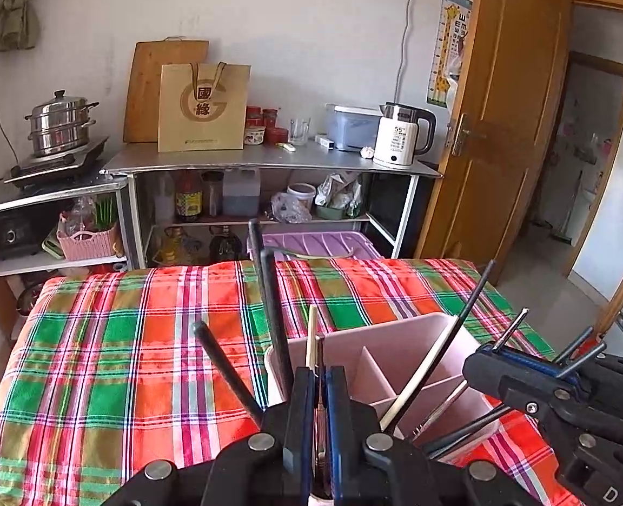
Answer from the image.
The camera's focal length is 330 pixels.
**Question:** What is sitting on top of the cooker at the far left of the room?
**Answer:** It is a shiny metal pot with a lid and side handles.

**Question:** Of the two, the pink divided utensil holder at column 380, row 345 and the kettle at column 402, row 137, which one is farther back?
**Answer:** That would be the kettle.

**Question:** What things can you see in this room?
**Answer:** There is a cloth-covered table, a divided holder with chopsticks, a gripper, a pot, a paper bag, a cutting board, an electric kettle, storage containers, shelves and a door.

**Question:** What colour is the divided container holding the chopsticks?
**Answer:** Light pink

